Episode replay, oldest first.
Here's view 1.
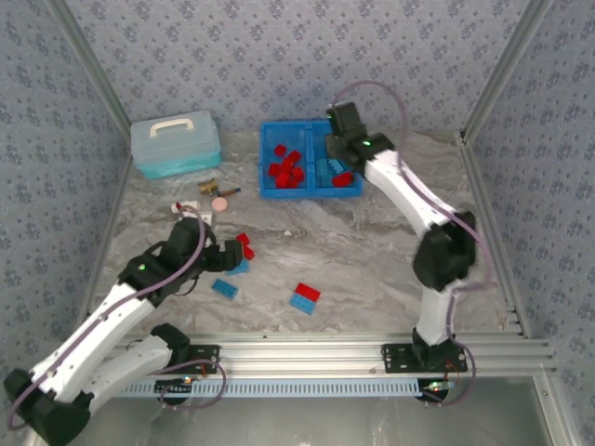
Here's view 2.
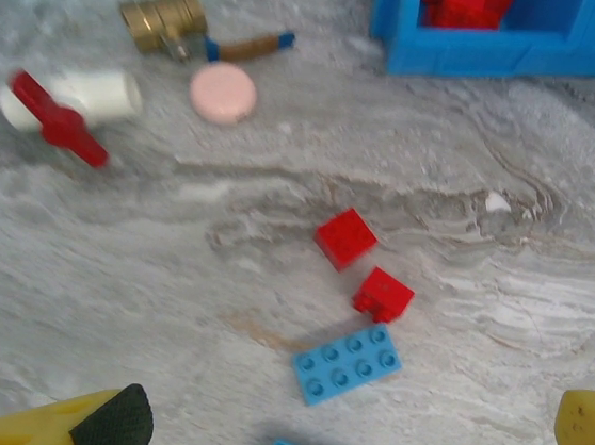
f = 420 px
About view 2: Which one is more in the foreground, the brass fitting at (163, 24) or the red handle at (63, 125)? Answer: The red handle is closest.
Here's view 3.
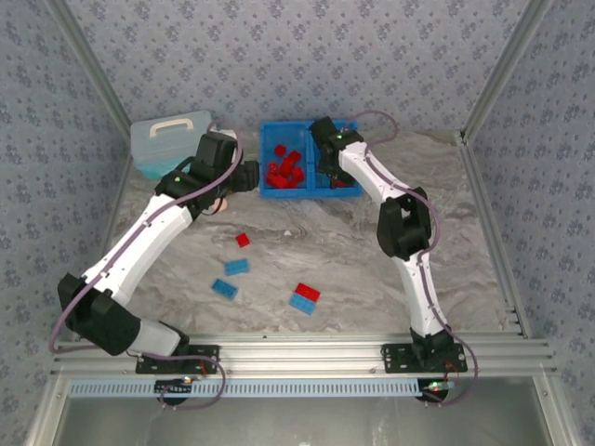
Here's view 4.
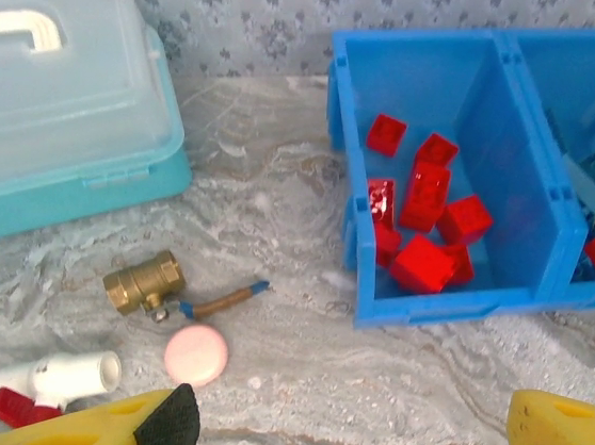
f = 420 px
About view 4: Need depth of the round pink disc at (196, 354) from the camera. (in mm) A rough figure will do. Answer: Depth: 330 mm.
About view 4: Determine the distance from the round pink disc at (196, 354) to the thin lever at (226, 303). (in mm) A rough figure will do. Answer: ~47 mm
